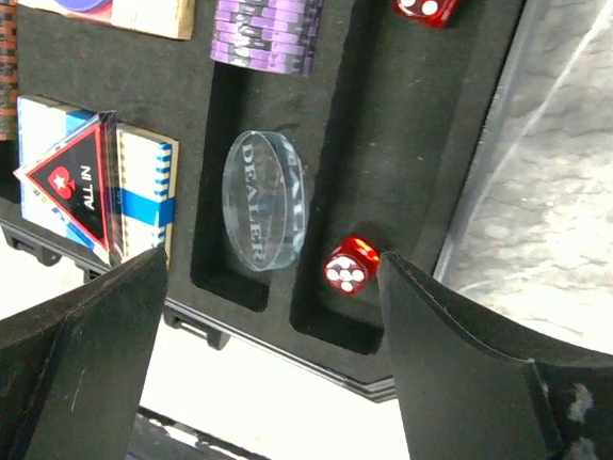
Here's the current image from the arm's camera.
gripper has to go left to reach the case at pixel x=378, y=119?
No
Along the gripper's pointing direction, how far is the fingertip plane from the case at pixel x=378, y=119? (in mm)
61mm
